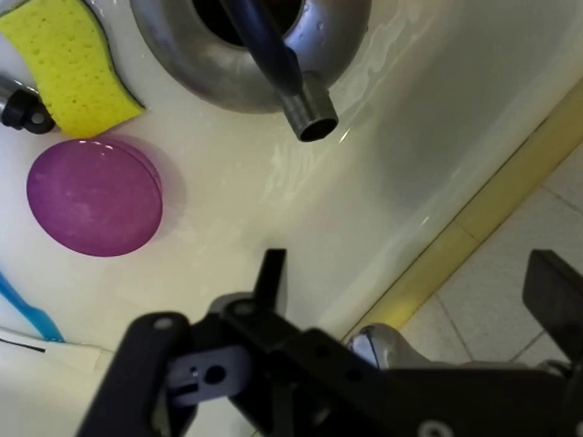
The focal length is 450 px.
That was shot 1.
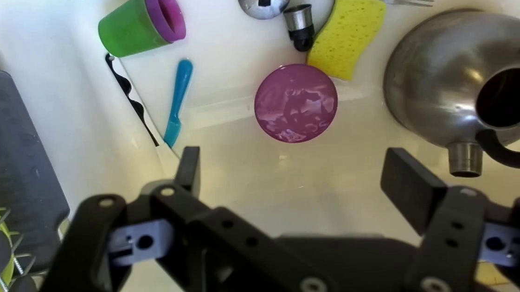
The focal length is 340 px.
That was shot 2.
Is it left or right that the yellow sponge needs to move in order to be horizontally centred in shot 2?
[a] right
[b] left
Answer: [b]
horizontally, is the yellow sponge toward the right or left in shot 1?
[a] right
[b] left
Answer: [b]
